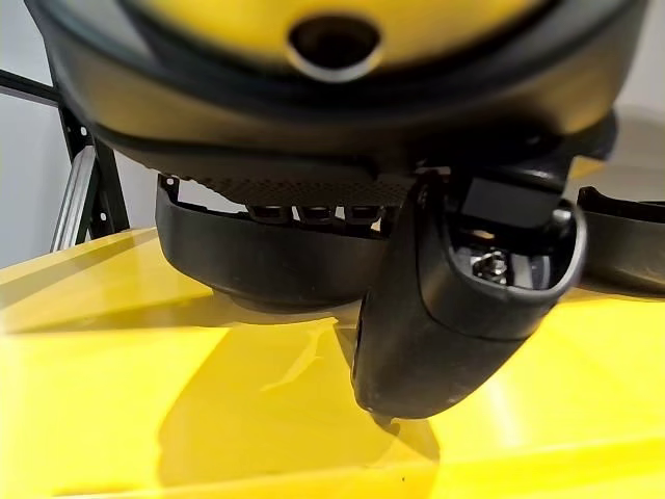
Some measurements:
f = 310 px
As for the point at (192, 226) and the point at (406, 394), the farther away is the point at (192, 226).
Comparing the point at (460, 106) with the point at (414, 396), the nearer to the camera is the point at (460, 106).
In camera coordinates, the point at (453, 55) has a depth of 5 cm.
Relative to the camera, the point at (338, 355) sits at a depth of 13 cm.
